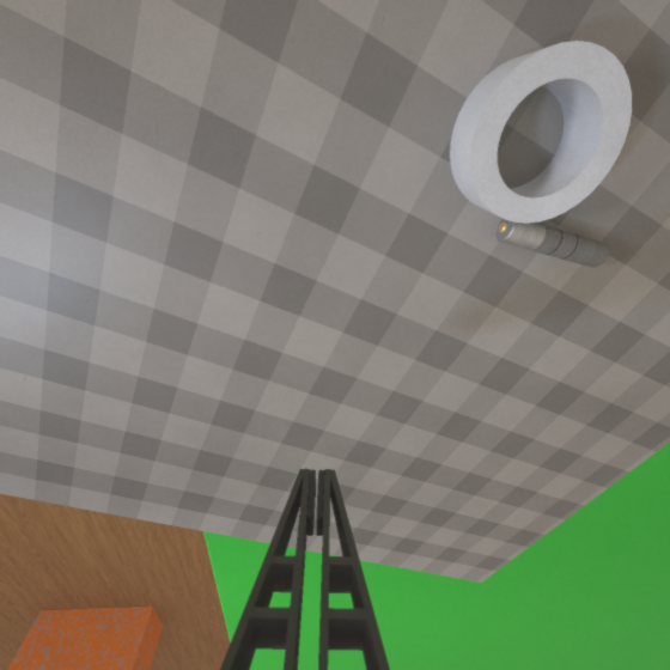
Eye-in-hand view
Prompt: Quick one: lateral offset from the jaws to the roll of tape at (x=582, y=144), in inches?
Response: 3.4 right

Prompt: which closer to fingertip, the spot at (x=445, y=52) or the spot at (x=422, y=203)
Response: spot at (x=422, y=203)

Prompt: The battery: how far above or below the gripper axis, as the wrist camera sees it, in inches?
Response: 2.5 up

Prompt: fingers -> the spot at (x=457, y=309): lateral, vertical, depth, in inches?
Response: 2.4 right, 1.2 up, 2.6 forward

